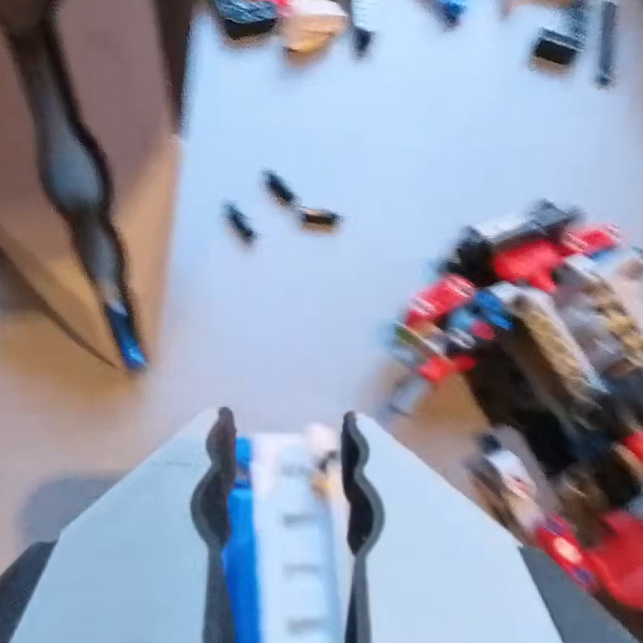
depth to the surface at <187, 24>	19 centimetres.
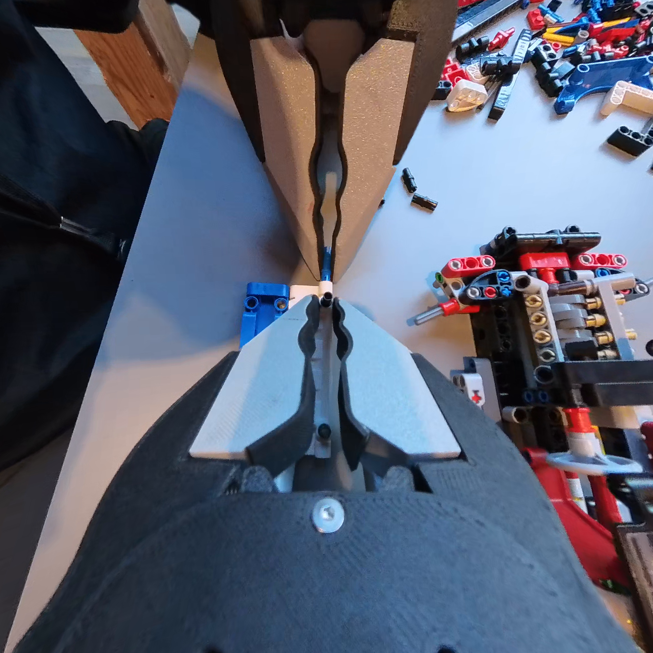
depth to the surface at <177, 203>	18 centimetres.
